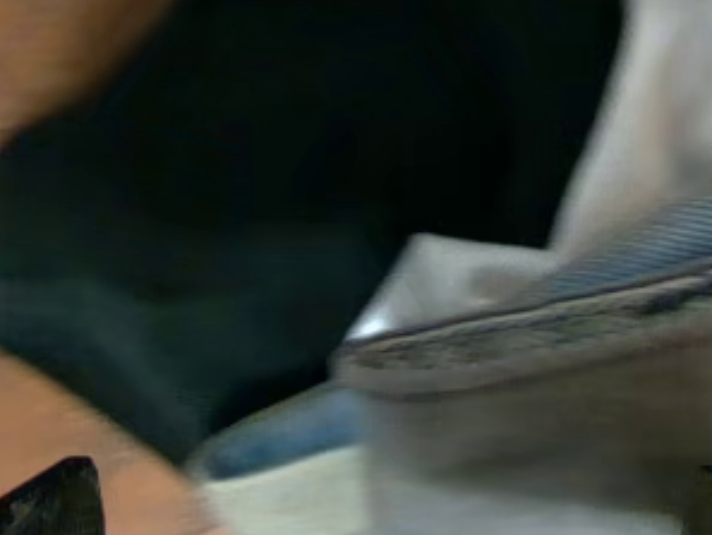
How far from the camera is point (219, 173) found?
0.118m

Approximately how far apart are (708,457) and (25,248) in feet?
0.343

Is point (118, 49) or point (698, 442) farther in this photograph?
point (118, 49)

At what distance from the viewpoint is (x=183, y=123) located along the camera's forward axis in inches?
4.65

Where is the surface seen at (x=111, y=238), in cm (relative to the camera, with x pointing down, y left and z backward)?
(-0.5, 3.8, -12.3)

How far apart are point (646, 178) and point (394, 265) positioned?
37 millimetres

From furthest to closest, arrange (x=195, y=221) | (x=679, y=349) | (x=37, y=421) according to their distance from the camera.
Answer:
1. (x=37, y=421)
2. (x=195, y=221)
3. (x=679, y=349)

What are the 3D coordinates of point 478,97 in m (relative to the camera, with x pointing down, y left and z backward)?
(-0.024, -0.017, -0.107)

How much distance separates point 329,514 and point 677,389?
0.055 meters

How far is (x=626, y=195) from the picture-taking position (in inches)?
3.71

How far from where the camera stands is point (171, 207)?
0.120 meters

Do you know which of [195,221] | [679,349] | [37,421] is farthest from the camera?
[37,421]

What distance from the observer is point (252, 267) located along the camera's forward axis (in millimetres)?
119

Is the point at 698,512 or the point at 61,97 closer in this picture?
the point at 698,512

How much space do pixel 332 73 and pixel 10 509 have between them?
0.069m

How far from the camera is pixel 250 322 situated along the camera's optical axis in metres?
0.122

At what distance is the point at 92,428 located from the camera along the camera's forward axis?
6.03 inches

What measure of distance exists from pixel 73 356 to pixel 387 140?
0.066 meters

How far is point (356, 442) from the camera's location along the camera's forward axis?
0.109 meters

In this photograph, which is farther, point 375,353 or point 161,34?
point 161,34

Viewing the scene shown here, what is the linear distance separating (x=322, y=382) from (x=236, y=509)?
0.95 inches

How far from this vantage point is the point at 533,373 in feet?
0.310

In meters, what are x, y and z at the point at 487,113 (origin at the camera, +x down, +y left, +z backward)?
(-0.021, -0.019, -0.107)
